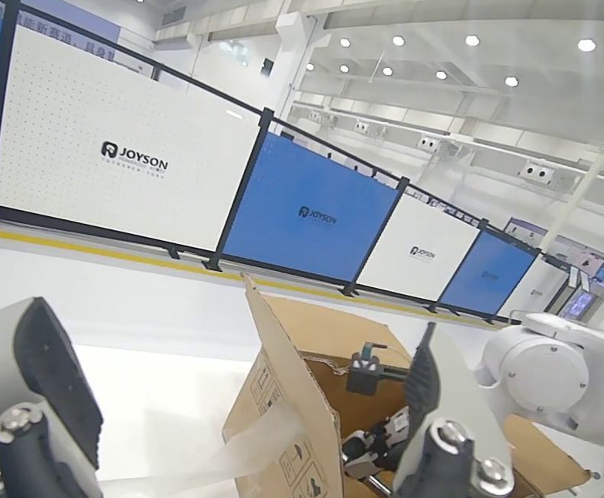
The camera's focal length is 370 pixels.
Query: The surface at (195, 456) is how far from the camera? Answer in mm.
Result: approx. 439 mm
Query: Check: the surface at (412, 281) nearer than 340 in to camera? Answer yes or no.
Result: yes
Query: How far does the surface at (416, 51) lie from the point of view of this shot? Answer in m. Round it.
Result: approx. 7.96 m
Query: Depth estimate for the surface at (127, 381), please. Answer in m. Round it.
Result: approx. 0.51 m
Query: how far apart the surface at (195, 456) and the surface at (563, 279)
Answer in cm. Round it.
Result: approx. 690 cm
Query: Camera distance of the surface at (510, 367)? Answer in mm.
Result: approx. 387 mm
